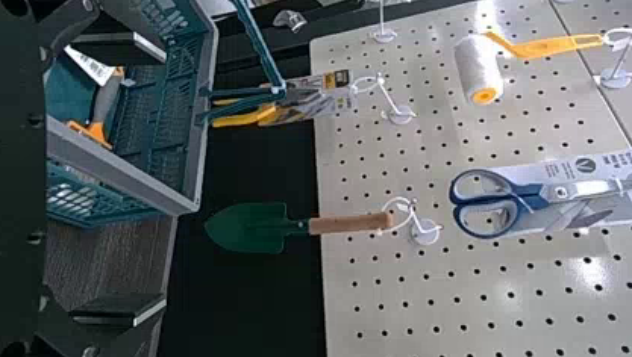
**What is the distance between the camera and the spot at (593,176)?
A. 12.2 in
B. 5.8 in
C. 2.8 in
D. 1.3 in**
A

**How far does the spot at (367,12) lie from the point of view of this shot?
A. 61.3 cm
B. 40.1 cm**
A

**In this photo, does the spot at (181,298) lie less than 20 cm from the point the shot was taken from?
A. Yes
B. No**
B

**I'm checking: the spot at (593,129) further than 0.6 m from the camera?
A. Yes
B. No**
B

